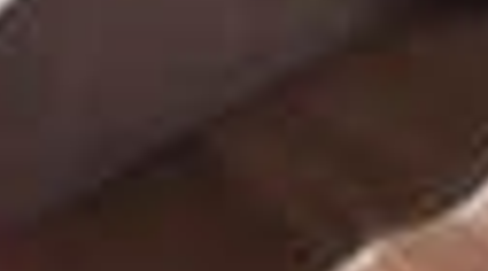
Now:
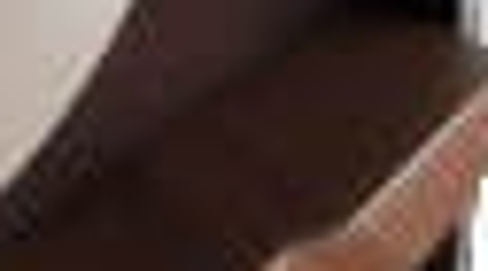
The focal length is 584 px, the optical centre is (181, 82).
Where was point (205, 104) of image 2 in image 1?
[285, 87]
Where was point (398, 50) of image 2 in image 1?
out of view
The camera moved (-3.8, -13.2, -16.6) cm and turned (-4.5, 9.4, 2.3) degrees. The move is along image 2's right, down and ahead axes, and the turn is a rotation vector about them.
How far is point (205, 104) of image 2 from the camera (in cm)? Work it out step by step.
In image 1: (285, 87)
Lens distortion: small
With the camera's turn undone = (285, 87) rotated by (4.5, -9.4, -2.3) degrees = (187, 39)
Shift in y = 39 - 104 = -65 px
Pixels from centre = 39 - 82 = -43 px
Depth = (focal length · move down - pixels from centre · move ahead) / shift = (584 · (-13.2) - (-43) · (-16.6)) / (-65) = (-7708.8 - 713.8) / (-65) = -8422.6 / (-65) = 129.6 cm
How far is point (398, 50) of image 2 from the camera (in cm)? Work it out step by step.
In image 1: out of view, so can't triangulate
Depth ≈ 129.4 cm
